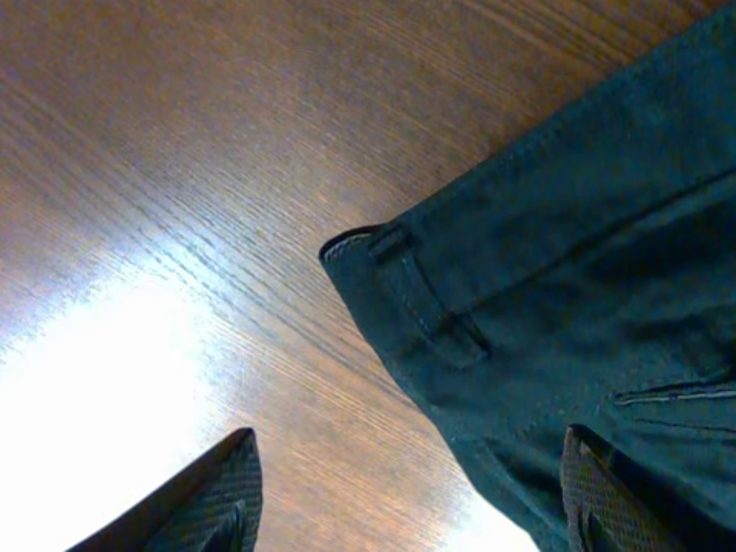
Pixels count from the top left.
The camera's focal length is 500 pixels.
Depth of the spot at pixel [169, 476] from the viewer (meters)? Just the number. 0.317
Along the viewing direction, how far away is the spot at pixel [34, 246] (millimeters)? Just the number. 277
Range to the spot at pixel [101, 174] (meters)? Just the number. 0.247
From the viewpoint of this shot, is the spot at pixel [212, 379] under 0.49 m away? Yes
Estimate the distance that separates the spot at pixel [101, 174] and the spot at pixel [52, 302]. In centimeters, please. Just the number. 8.9
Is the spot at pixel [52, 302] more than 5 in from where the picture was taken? Yes
